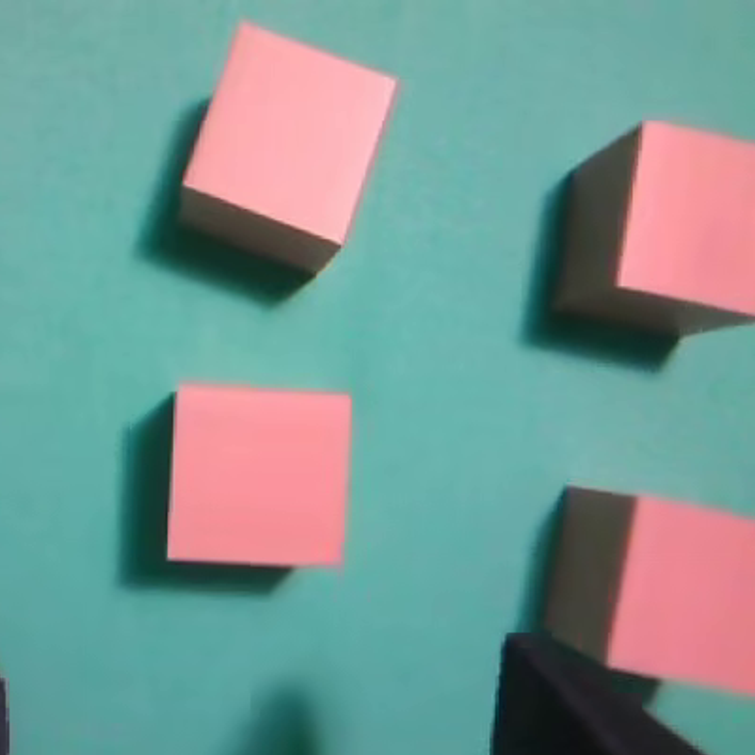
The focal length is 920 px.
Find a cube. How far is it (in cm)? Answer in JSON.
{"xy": [294, 121], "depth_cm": 16.4}
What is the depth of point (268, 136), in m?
0.164
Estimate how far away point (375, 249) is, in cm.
19.4
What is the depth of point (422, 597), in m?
0.191
